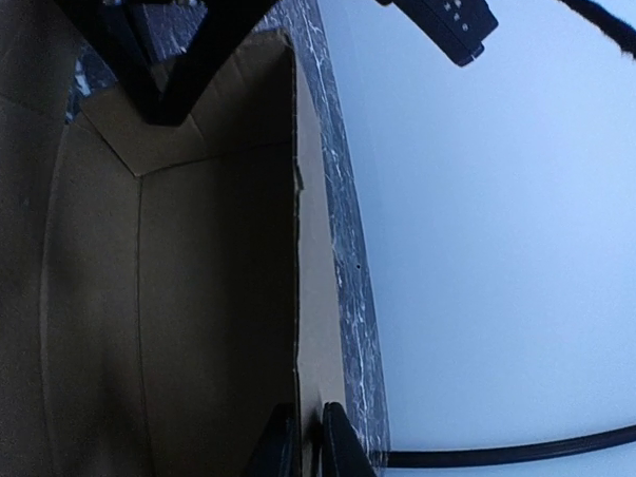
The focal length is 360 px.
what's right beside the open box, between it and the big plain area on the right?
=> a dark marbled surface
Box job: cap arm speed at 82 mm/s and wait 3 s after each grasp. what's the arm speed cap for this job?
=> 82 mm/s
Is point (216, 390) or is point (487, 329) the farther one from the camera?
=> point (487, 329)
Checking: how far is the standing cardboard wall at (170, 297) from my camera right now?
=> 5.9 inches from the camera.
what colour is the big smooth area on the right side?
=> It's a pale bluish white.
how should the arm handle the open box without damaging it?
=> pinch one wall gently, don't crush it
